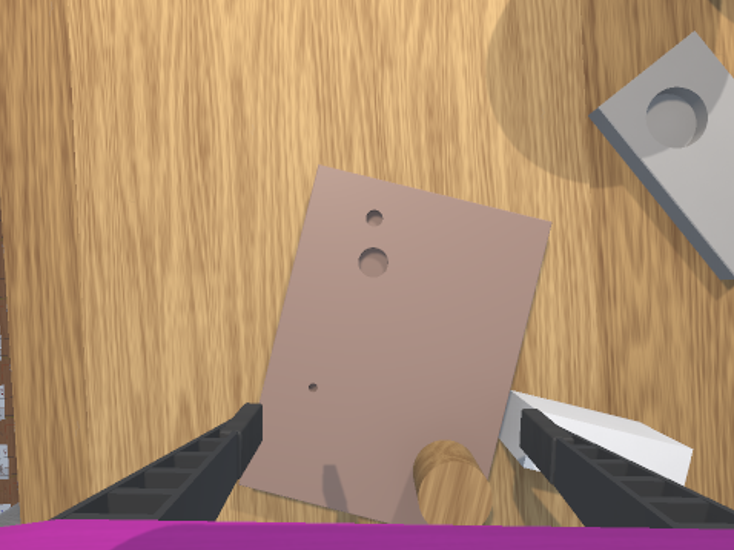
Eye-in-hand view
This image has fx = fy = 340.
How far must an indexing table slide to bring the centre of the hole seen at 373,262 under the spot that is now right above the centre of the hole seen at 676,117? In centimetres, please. 17.9
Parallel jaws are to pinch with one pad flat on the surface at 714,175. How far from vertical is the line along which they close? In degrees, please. 0
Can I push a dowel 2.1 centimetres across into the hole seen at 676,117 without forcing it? Yes.
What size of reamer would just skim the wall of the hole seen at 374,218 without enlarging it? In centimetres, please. 0.9
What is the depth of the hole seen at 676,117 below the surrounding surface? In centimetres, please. 0.6
